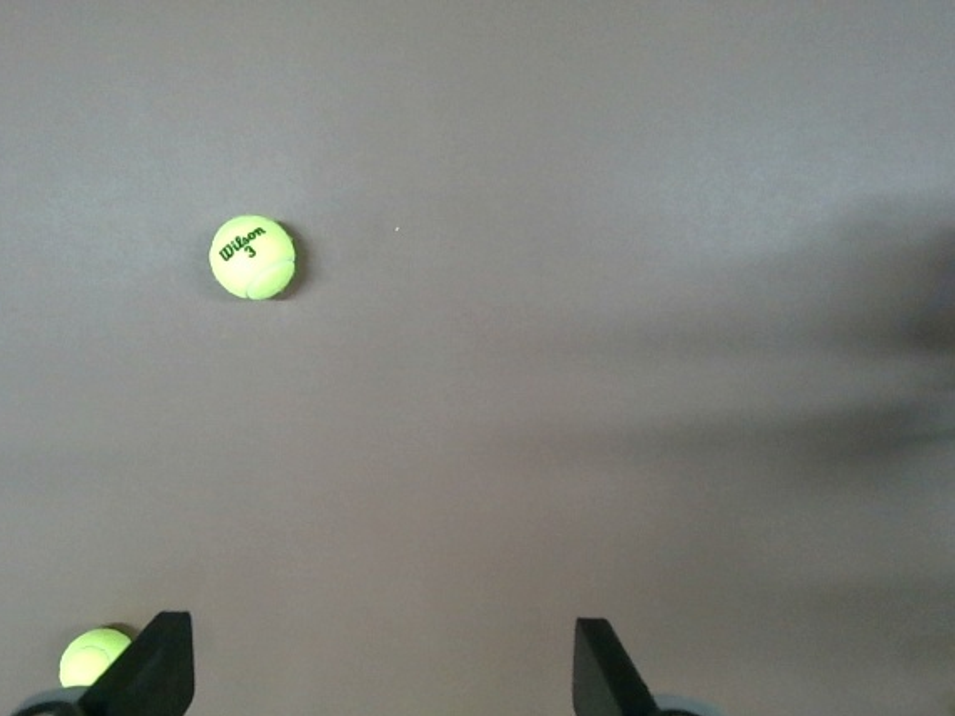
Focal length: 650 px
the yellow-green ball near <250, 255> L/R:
left
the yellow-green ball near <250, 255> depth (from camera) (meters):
0.519
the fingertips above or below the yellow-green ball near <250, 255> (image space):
below
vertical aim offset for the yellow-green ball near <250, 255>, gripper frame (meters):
up by 0.154
